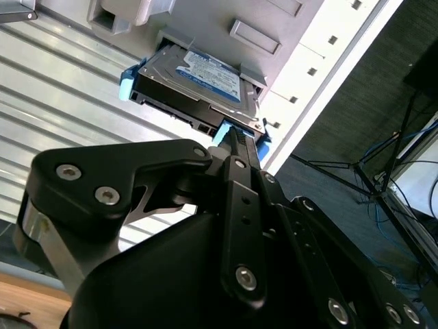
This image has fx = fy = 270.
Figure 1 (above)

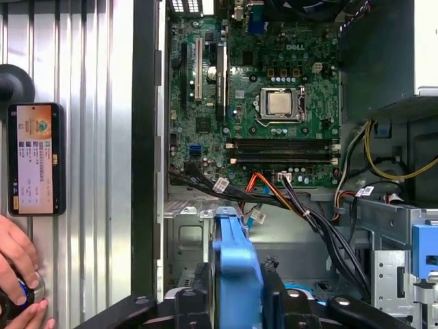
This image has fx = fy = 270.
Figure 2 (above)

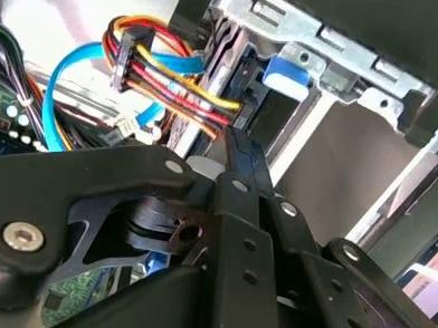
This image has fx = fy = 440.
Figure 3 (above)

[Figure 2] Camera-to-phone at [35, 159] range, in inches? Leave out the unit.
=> 15.4
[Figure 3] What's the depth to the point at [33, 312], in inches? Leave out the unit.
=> 2.8
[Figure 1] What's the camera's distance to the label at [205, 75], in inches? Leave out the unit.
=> 9.4
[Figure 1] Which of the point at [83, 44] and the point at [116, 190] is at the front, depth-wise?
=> point at [116, 190]
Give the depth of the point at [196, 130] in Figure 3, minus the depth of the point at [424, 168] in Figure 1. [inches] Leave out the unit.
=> -38.9
